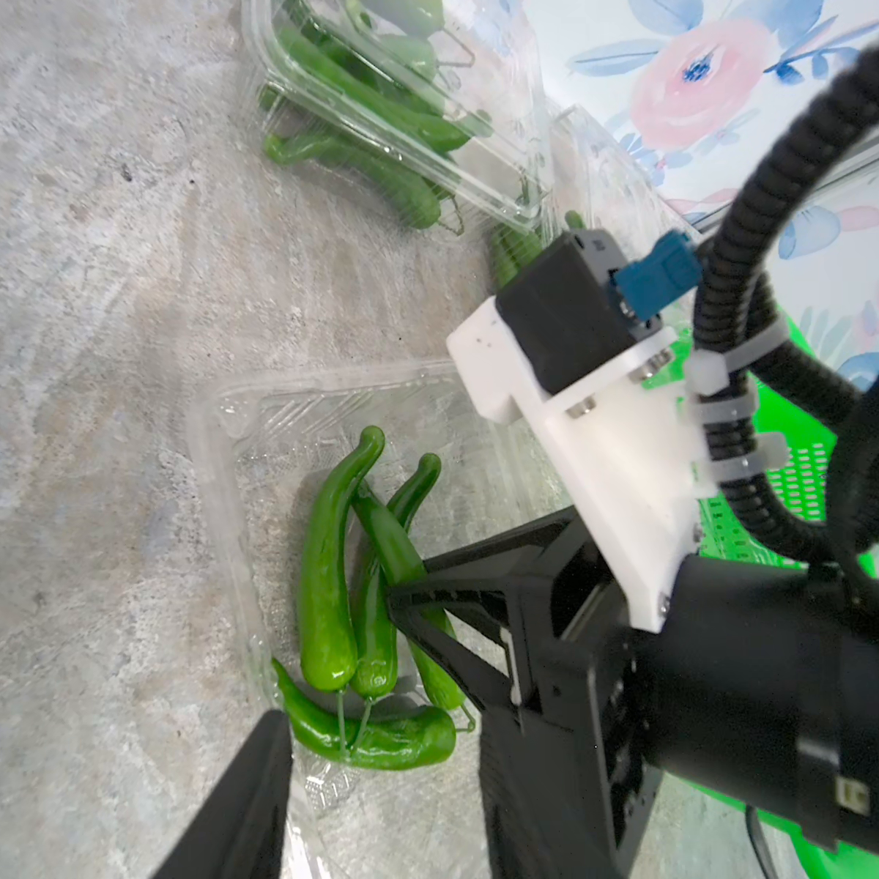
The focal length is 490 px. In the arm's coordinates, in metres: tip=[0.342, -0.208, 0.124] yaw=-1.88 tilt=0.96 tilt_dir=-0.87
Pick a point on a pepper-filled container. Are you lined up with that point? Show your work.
Pepper-filled container: pixel (371, 114)
Spot straight below the gripper: (205, 674)
Gap right in the image ≈ 0.028 m
Gap up in the image ≈ 0.208 m
Image right, in the arm's axes = (cos(yaw), sin(yaw)) = (cos(-1.88), sin(-1.88)) = (-0.304, -0.953)
Image up, in the arm's axes = (-sin(yaw), cos(yaw)) = (0.953, -0.304)
Move = gap right * image right + gap up * image up = 0.028 * (-0.304, -0.953) + 0.208 * (0.953, -0.304) = (0.190, -0.090) m
Target = tip + move = (0.342, -0.208) + (0.190, -0.090) = (0.532, -0.298) m
Length of the move = sqrt(0.190^2 + (-0.090)^2) = 0.210 m
Lined up (within 0.02 m)? 0.210 >= 0.02, so no
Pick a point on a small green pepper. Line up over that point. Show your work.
Small green pepper: pixel (376, 675)
Spot straight below the gripper: (205, 674)
Gap right in the image ≈ 0.058 m
Gap up in the image ≈ -0.003 m
Image right, in the arm's axes = (cos(yaw), sin(yaw)) = (cos(-1.88), sin(-1.88)) = (-0.304, -0.953)
Image up, in the arm's axes = (-sin(yaw), cos(yaw)) = (0.953, -0.304)
Move = gap right * image right + gap up * image up = 0.058 * (-0.304, -0.953) + (-0.003) * (0.953, -0.304) = (-0.020, -0.054) m
Target = tip + move = (0.342, -0.208) + (-0.020, -0.054) = (0.322, -0.262) m
Length of the move = sqrt((-0.020)^2 + (-0.054)^2) = 0.058 m
Lined up before moving (within 0.02 m)? 0.058 >= 0.02, so no
